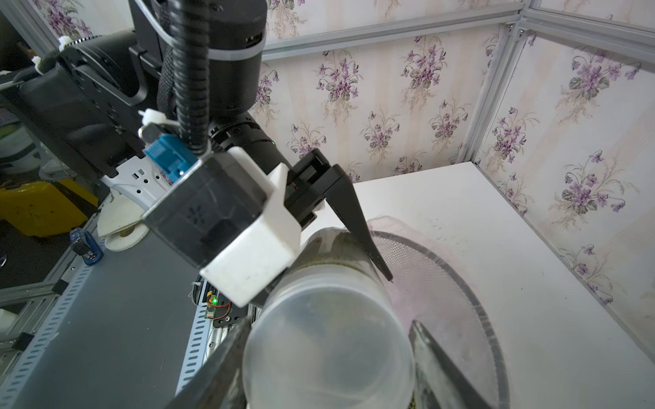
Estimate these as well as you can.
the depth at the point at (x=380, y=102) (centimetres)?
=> approx. 65.2 centimetres
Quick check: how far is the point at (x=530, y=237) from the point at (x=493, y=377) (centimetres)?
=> approx. 53.4 centimetres
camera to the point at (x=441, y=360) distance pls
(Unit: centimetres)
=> approx. 7.0 centimetres
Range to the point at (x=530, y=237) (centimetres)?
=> approx. 57.4 centimetres
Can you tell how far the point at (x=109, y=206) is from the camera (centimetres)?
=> approx. 72.7 centimetres
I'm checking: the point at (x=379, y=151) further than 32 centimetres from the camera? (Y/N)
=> Y
